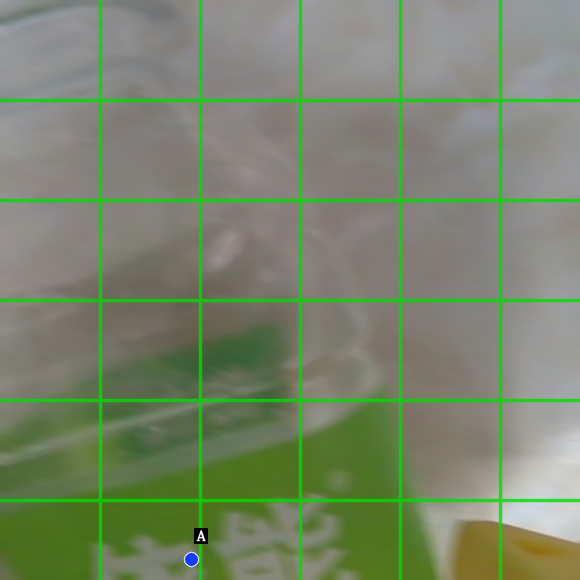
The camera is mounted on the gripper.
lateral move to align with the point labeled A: Left 0.5 cm.
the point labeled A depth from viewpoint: 5.4 cm.
